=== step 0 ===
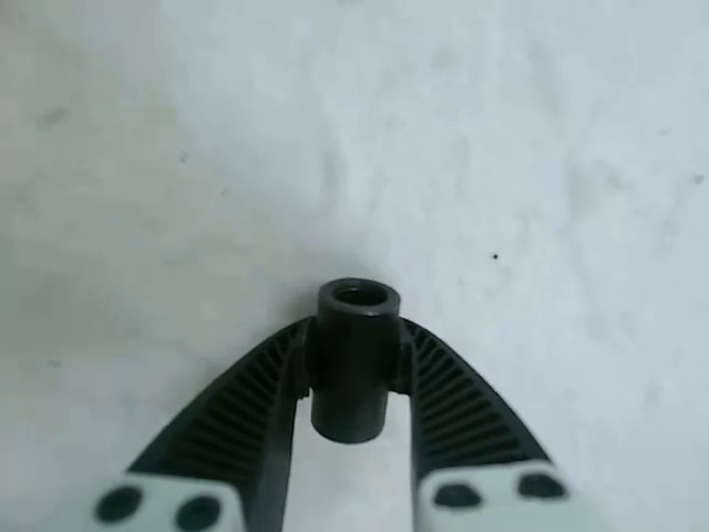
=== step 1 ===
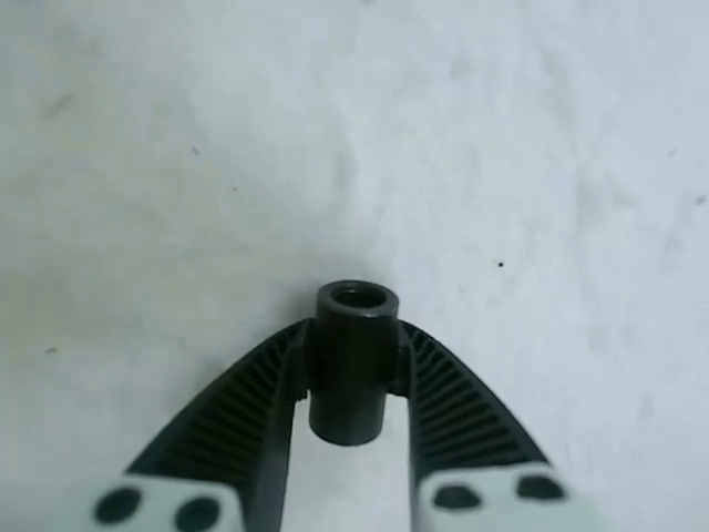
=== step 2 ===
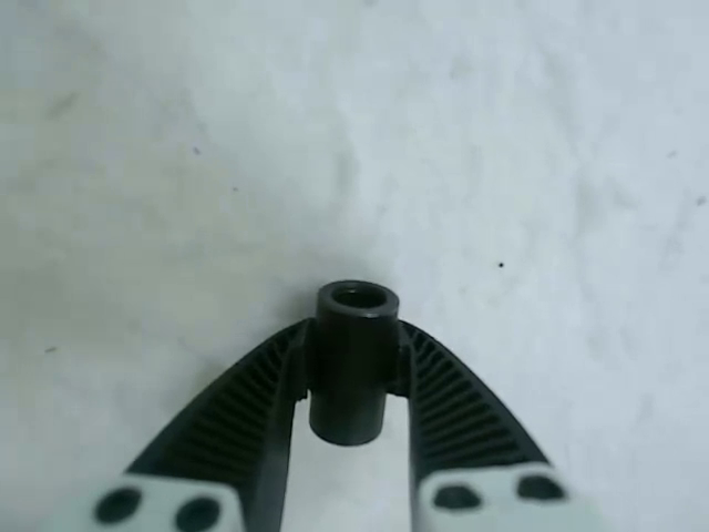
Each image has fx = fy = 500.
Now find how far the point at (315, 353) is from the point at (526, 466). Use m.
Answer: 0.055 m
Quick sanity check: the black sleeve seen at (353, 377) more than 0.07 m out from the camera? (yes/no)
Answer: Yes
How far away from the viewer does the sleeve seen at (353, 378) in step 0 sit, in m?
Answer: 0.118 m
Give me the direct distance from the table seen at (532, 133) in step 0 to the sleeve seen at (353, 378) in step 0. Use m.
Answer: 0.078 m
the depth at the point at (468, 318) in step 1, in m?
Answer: 0.142 m
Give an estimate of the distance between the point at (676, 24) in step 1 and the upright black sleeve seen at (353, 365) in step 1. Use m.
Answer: 0.119 m
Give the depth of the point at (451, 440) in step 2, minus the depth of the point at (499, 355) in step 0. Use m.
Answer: -0.057 m
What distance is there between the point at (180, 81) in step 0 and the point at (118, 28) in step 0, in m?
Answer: 0.018 m
